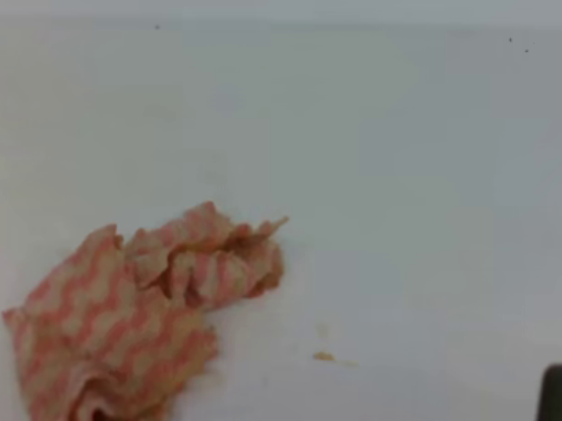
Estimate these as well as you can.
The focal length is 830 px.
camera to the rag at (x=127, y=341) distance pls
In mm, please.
Roughly 344 mm.
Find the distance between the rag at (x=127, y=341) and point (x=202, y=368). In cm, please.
Roughly 3.3 cm.
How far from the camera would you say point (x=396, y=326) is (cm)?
Roughly 37.7 cm.
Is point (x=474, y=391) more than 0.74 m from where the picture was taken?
No.
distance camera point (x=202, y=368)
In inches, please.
Roughly 13.8 in.
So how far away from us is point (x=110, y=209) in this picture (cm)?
Roughly 44.5 cm.
